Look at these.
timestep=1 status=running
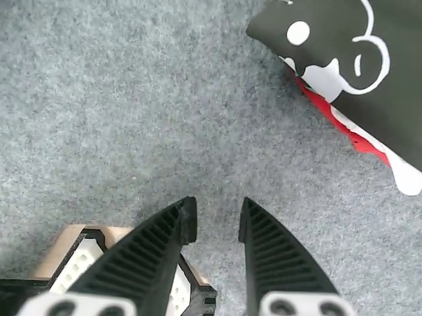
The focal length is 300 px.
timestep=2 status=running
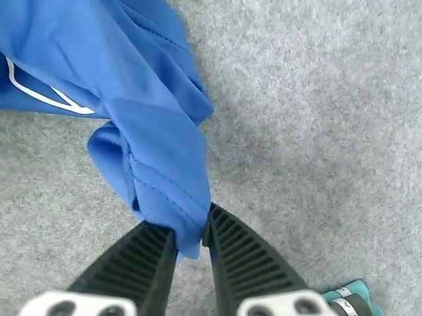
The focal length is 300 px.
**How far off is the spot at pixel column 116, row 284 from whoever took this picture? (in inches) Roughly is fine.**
Its depth is about 3 inches.

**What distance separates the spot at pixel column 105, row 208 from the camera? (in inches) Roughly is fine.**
Roughly 9 inches from the viewpoint.

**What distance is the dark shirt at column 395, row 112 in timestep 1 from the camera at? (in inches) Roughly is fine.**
Close to 6 inches.

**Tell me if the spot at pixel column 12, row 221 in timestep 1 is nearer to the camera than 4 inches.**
No

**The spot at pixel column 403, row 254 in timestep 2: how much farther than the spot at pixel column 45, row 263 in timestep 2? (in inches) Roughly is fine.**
I'd say 3 inches.

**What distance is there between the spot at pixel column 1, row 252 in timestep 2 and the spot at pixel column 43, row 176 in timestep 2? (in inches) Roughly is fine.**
My estimate is 3 inches.

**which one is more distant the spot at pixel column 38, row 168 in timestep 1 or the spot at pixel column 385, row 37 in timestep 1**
The spot at pixel column 38, row 168 in timestep 1 is further.

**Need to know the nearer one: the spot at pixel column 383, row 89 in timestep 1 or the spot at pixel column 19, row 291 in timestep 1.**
the spot at pixel column 383, row 89 in timestep 1

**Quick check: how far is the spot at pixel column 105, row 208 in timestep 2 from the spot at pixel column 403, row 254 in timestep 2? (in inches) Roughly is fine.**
Roughly 12 inches in a straight line.

